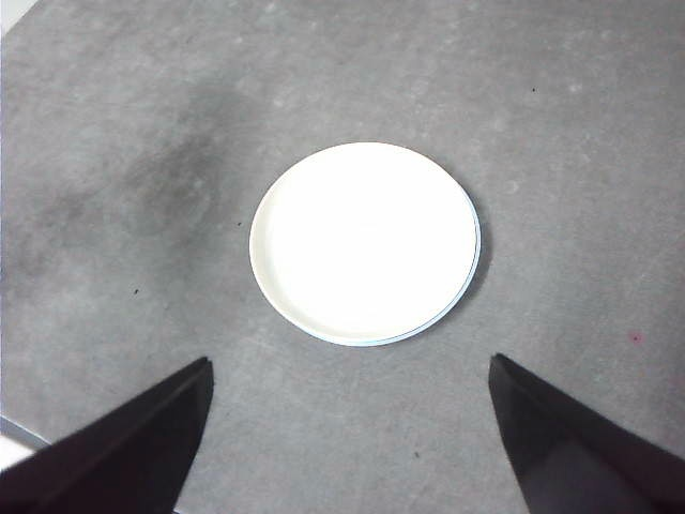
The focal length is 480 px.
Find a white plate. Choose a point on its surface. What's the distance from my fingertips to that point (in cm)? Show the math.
Where the fingertips would meet: pixel (354, 371), depth ≈ 12.3 cm
White plate: pixel (365, 235), depth ≈ 46.6 cm
Forward = object depth − fingertip depth = 46.6 − 12.3 = 34.3 cm
Right of the fingertips ≈ 1.3 cm
Down from the fingertips ≈ -5.0 cm
Distance = √(forward² + right² + down²) = √(34.3² + 1.3² + (-5.0)²) = 34.7 cm
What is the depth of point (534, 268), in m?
0.421
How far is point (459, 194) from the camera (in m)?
0.439
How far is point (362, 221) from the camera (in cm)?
47.2
